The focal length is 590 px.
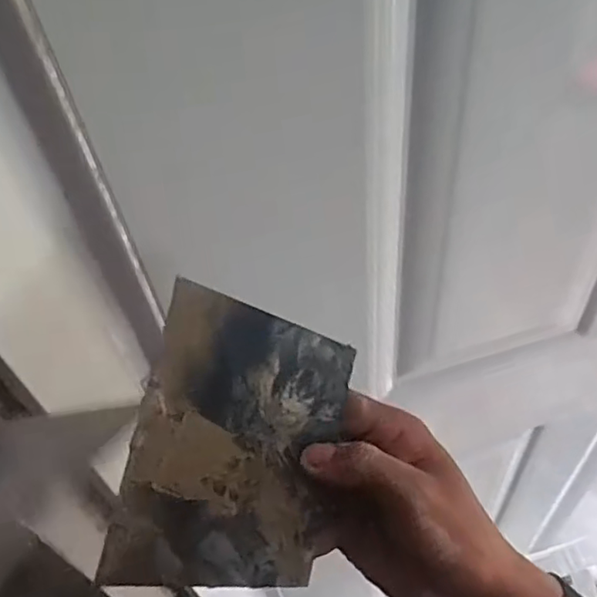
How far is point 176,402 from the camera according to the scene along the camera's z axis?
29.0 centimetres

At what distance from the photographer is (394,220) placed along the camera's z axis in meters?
0.373

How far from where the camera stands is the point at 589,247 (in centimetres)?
44.9

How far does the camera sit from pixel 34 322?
0.337 meters

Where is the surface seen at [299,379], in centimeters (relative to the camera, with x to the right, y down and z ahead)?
(0.1, 4.2, 30.6)

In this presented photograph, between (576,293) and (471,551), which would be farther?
(576,293)

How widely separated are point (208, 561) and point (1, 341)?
0.525ft

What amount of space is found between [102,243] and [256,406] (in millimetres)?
144

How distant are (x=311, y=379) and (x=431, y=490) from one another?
0.082 meters

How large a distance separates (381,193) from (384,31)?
0.092 metres

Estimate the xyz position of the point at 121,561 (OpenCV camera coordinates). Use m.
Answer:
(-0.081, 0.121, 0.272)

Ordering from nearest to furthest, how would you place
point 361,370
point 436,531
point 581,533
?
point 436,531, point 361,370, point 581,533

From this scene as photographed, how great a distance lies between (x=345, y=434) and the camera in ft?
1.005

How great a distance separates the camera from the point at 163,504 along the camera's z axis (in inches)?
11.07

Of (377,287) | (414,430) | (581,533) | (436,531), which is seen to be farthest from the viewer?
(581,533)

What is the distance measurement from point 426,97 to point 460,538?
8.89 inches

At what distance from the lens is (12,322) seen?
327 millimetres

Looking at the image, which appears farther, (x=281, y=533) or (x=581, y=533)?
(x=581, y=533)

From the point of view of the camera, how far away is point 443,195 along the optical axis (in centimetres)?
36.7

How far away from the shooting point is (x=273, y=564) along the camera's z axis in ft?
0.933

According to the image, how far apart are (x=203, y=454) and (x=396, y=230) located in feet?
0.611

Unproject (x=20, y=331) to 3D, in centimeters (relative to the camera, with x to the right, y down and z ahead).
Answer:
(-15.0, 1.8, 33.2)

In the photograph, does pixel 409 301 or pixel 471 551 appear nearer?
pixel 471 551
